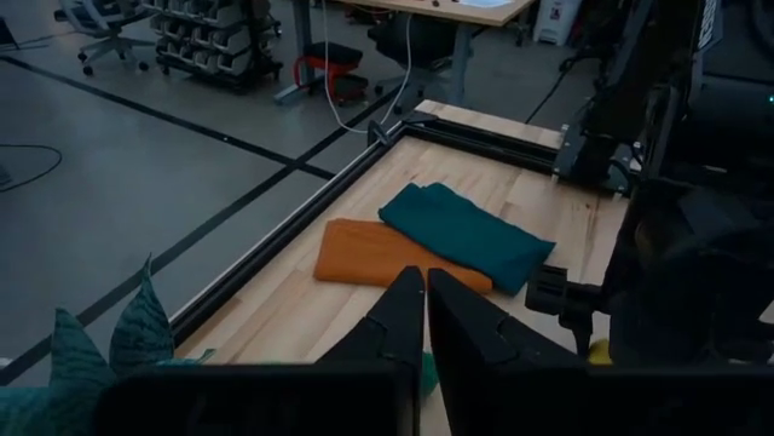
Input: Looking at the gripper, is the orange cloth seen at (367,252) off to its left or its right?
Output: left
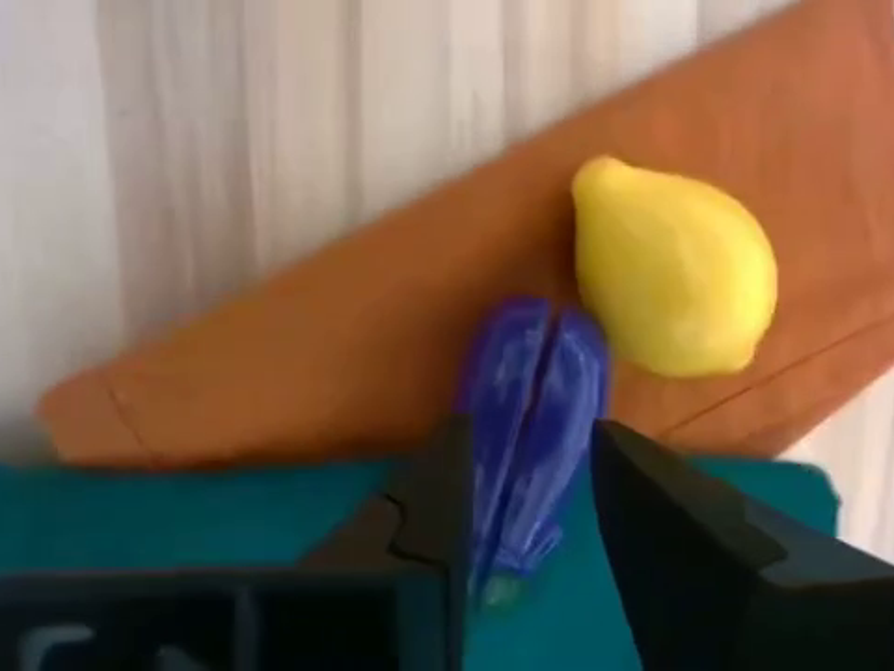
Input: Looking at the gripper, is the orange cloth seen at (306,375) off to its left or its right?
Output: left
